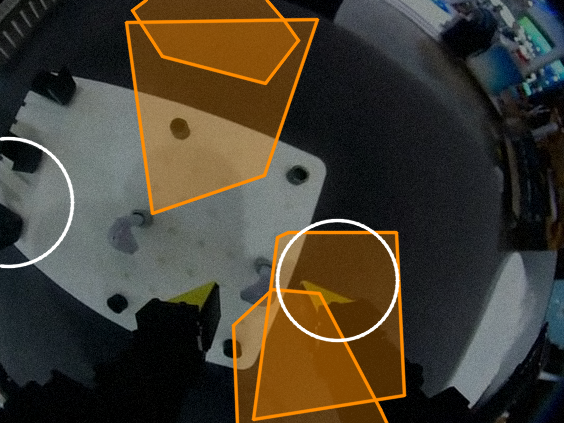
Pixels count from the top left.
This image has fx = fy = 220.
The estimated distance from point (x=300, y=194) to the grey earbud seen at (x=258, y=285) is 6 centimeters.
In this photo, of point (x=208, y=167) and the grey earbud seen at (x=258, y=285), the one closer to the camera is the grey earbud seen at (x=258, y=285).
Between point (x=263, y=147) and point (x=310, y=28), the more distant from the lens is point (x=310, y=28).
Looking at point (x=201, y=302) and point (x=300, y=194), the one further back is point (x=300, y=194).
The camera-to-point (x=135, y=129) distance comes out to 12 centimeters.
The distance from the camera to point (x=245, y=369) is 13 centimeters.
